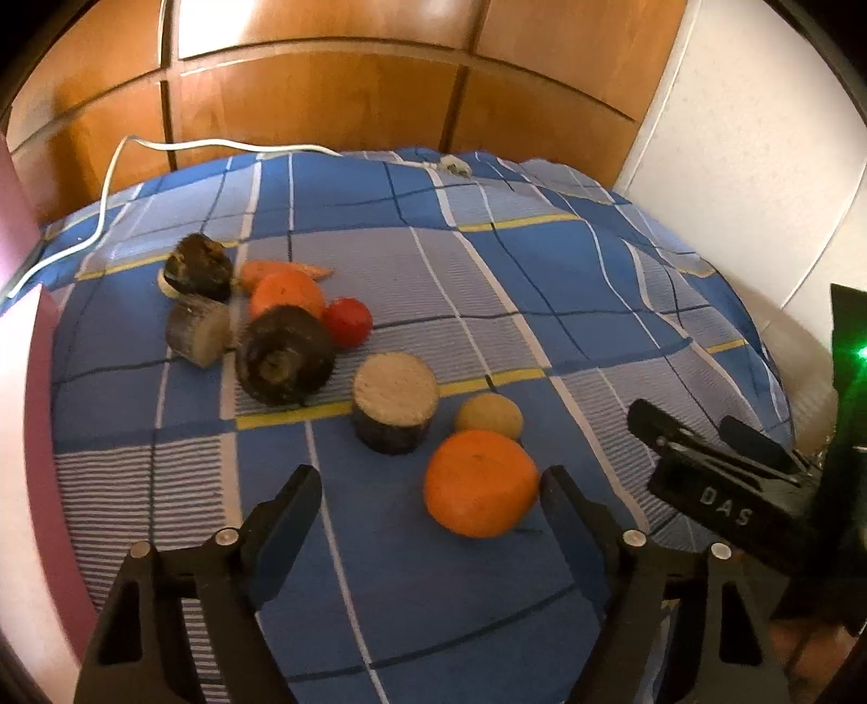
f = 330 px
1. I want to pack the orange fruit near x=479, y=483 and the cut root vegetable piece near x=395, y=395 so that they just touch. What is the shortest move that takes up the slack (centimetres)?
1.1
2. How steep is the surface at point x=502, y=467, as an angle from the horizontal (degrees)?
7
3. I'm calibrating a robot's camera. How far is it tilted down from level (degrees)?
47
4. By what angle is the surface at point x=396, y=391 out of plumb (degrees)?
85
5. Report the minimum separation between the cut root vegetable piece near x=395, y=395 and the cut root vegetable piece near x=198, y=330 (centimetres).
7.3
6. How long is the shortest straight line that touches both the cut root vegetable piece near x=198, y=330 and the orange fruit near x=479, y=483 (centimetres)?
11.2
